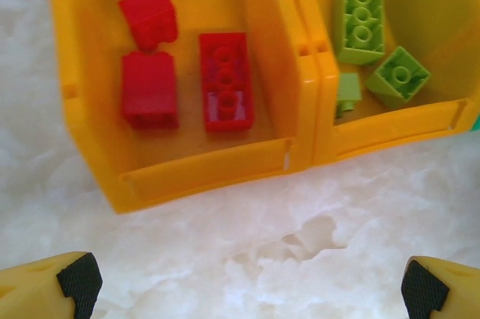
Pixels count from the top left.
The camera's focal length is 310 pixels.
lateral delta fingertips to the orange bin at <197, 175>
a. right 30 millimetres
b. left 30 millimetres
b
Tell me how much farther the gripper must advance to line up with the orange bin at <197, 175>.
a. 86 millimetres
b. 52 millimetres
a
